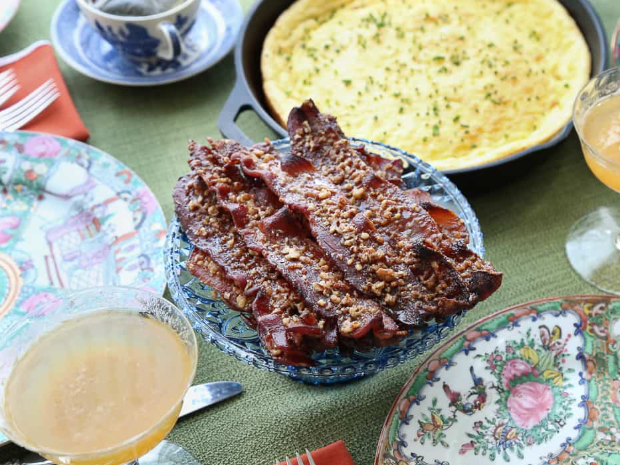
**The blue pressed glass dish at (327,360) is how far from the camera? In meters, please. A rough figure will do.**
Roughly 0.50 m.

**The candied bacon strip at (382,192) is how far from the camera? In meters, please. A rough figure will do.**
Roughly 0.53 m.

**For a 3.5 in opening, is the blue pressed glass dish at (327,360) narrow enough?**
No.

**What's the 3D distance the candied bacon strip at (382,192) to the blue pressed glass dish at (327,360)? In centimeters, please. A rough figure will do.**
I get 9 cm.

